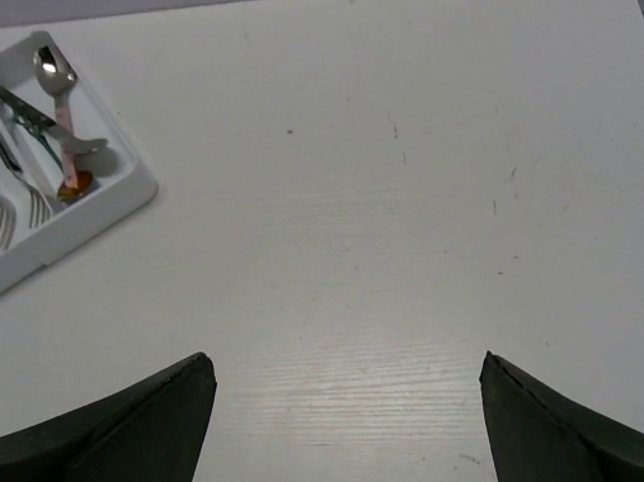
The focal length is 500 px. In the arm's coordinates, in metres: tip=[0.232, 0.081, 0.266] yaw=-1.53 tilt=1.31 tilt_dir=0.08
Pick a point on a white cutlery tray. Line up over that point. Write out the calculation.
White cutlery tray: at (126, 180)
Spot straight below the gripper: (397, 469)
Gap right in the picture ≈ -0.253 m
Gap up in the picture ≈ 0.259 m
Picture right, in the arm's axes = (cos(yaw), sin(yaw)) = (cos(-1.53), sin(-1.53)) = (0.041, -0.999)
Picture up, in the arm's axes = (-sin(yaw), cos(yaw)) = (0.999, 0.041)
Move = gap right * picture right + gap up * picture up = -0.253 * (0.041, -0.999) + 0.259 * (0.999, 0.041) = (0.248, 0.263) m
Goal = tip + move = (0.232, 0.081) + (0.248, 0.263) = (0.480, 0.344) m
Distance to move = sqrt(0.248^2 + 0.263^2) = 0.361 m
Lined up already (within 0.02 m)? 0.361 >= 0.02, so no
